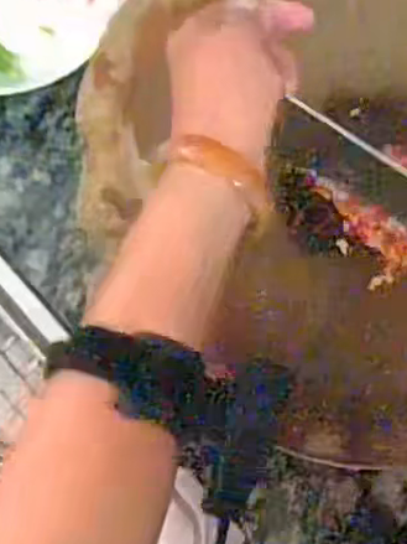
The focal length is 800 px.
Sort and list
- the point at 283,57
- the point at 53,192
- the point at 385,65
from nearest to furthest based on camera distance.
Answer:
the point at 283,57 < the point at 385,65 < the point at 53,192

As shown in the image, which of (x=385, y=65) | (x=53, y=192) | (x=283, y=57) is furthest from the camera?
(x=53, y=192)

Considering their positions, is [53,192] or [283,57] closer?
[283,57]

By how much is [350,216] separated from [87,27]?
241 mm

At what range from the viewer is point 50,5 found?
1.889 ft

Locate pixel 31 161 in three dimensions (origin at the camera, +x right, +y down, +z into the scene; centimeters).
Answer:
(-11.1, -7.0, 56.1)

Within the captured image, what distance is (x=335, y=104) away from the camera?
47.4 centimetres

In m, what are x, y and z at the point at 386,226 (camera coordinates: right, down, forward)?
(0.102, -0.025, 0.446)

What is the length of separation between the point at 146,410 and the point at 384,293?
18.6 centimetres

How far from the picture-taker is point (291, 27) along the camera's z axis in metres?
0.444

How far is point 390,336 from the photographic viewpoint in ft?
1.491

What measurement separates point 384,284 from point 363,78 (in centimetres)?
12.1

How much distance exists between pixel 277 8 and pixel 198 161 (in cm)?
12.5

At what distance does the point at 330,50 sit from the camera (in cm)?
48.5

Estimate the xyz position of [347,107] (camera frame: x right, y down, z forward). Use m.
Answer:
(0.084, -0.093, 0.474)

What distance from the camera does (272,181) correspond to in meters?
0.450

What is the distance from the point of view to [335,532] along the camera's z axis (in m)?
0.461

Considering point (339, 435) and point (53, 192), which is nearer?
point (339, 435)

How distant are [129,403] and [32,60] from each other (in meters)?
0.326

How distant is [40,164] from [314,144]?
0.203 meters

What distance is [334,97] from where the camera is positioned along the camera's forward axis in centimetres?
47.5

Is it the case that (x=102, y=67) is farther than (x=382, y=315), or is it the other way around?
(x=102, y=67)

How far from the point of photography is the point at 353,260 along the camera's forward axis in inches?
17.86
